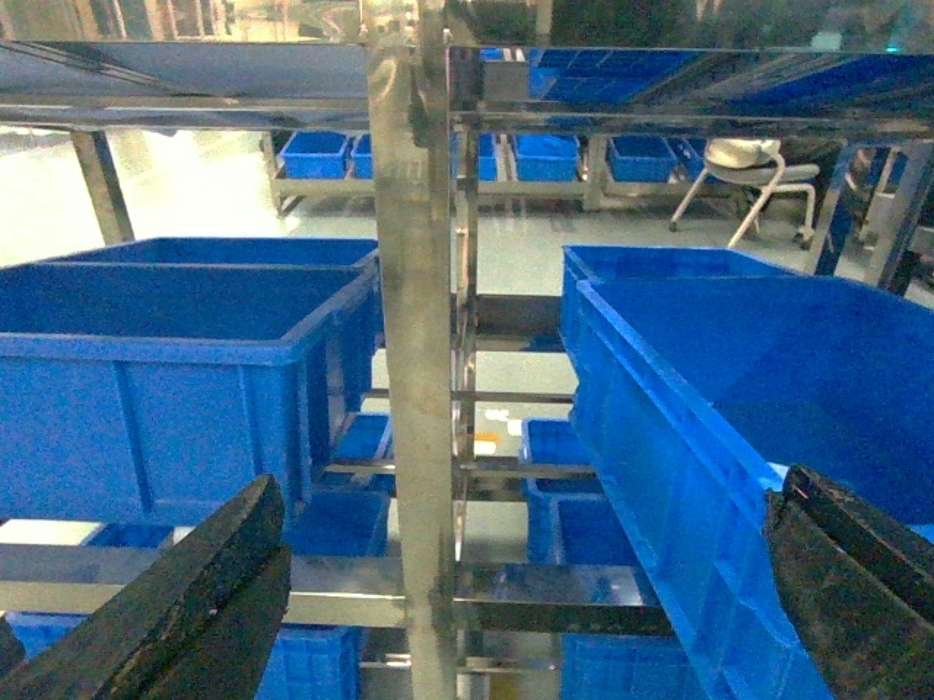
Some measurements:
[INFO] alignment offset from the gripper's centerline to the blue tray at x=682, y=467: 125 millimetres right, 184 millimetres down
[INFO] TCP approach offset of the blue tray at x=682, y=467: 221 millimetres
